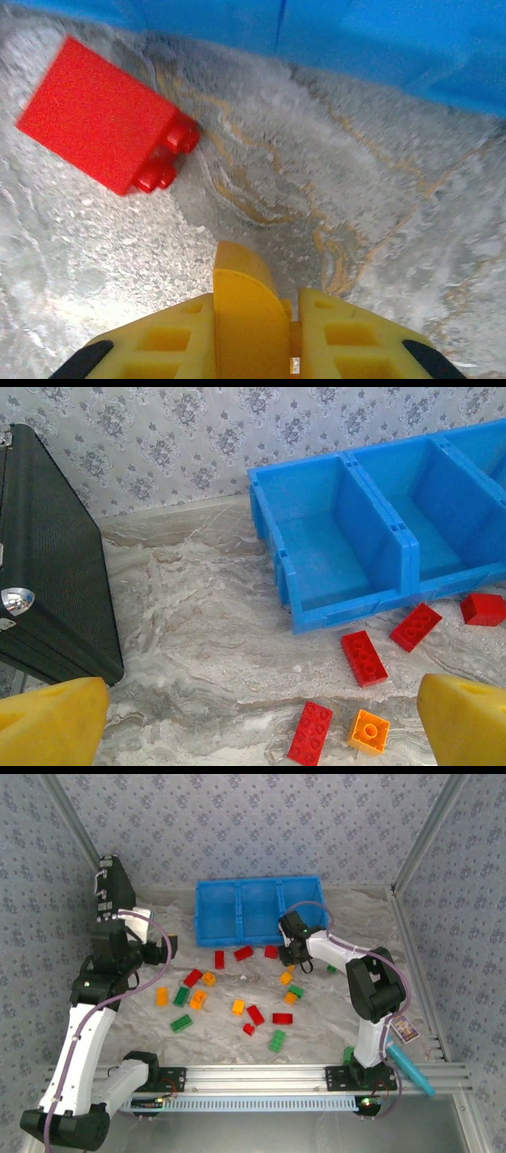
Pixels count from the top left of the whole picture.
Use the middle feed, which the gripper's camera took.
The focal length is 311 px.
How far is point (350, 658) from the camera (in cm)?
38.7
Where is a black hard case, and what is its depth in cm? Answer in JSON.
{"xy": [48, 561], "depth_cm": 29.4}
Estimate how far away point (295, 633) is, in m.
0.398
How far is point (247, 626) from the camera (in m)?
0.439
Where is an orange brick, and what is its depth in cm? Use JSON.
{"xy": [370, 732], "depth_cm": 32.4}
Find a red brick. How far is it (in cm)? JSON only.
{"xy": [310, 734], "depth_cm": 33.8}
